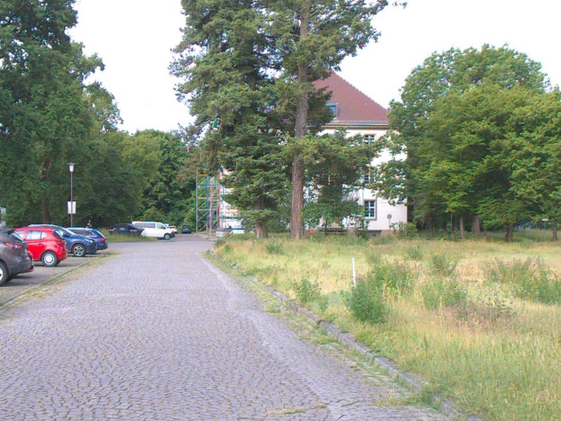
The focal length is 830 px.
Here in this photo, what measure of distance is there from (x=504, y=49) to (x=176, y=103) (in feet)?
116

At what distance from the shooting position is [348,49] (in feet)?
190

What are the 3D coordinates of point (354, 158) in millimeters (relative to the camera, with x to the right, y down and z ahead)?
(4597, -3116, 52403)

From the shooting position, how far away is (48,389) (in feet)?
25.3

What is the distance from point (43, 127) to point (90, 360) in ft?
189

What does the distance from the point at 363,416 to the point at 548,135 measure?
2186 inches

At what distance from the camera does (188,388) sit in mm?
7887

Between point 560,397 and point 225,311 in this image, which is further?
point 225,311

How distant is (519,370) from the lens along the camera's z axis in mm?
7660

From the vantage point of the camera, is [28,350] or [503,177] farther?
[503,177]

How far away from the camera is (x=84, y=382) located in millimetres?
8116

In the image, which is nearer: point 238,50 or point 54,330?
point 54,330

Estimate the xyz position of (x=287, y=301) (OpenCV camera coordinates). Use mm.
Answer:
(141, 1806, 17278)

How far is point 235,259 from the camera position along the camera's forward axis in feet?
114

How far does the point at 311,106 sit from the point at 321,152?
302 inches

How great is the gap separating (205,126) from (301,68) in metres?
10.9

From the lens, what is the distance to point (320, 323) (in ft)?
44.6

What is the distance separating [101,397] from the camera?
728 cm

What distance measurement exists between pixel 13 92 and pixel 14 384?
218 feet

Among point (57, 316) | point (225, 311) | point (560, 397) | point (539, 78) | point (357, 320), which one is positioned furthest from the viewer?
point (539, 78)

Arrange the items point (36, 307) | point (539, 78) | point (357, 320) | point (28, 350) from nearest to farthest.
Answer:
point (28, 350), point (357, 320), point (36, 307), point (539, 78)

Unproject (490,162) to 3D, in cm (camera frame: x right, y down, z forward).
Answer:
(1434, -311, 5811)

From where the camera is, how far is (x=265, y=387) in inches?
319
